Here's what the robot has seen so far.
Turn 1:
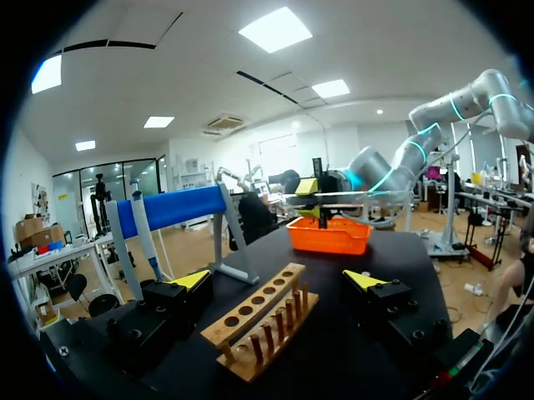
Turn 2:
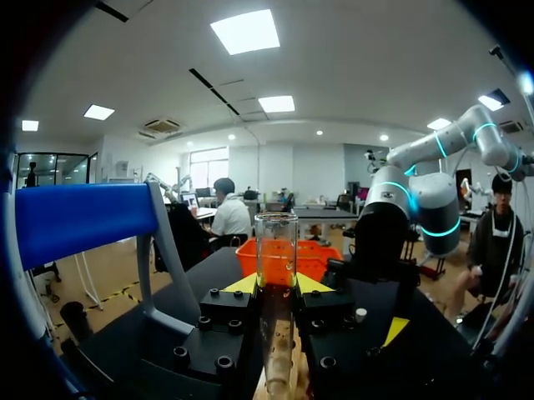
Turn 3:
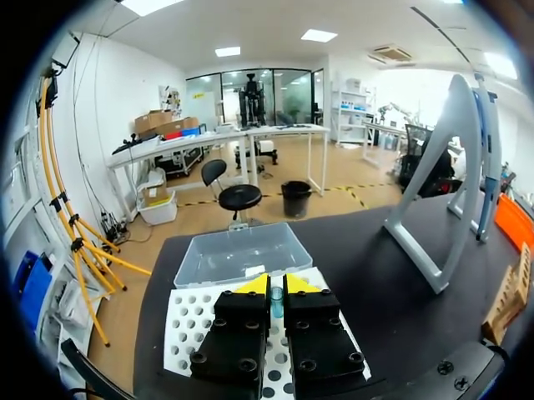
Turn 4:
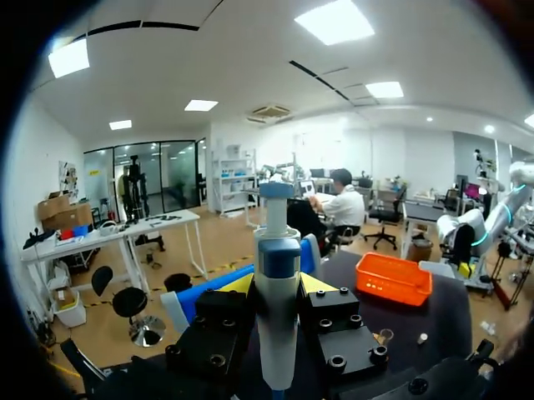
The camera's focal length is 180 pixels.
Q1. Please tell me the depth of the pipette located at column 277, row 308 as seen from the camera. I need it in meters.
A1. around 0.09 metres

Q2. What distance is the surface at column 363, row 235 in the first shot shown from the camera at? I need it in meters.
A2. around 0.61 metres

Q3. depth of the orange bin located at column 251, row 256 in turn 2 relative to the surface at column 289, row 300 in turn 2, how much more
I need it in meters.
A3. around 0.35 metres

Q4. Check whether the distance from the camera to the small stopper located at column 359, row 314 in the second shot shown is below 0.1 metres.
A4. no

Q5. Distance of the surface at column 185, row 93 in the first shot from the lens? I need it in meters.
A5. around 2.15 metres

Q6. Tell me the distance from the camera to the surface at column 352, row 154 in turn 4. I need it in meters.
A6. around 4.93 metres

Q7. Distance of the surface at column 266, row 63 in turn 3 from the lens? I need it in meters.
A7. around 4.02 metres

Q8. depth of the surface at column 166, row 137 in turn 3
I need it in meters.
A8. around 1.44 metres

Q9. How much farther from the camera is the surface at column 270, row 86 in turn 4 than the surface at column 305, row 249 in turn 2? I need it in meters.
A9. 1.98 metres

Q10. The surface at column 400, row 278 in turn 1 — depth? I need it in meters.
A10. around 0.35 metres

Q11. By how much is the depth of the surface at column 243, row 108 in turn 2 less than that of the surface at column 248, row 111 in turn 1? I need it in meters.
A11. 0.51 metres

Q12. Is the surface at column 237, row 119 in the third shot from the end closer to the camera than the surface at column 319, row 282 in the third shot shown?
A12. no

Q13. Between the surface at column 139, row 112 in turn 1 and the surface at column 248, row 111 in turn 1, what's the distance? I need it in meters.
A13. around 2.36 metres

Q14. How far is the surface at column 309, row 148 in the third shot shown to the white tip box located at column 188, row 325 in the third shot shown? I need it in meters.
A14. around 2.19 metres

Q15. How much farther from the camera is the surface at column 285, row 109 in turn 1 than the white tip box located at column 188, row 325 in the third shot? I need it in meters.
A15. 3.52 metres

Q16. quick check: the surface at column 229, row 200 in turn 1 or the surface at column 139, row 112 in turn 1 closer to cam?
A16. the surface at column 229, row 200 in turn 1

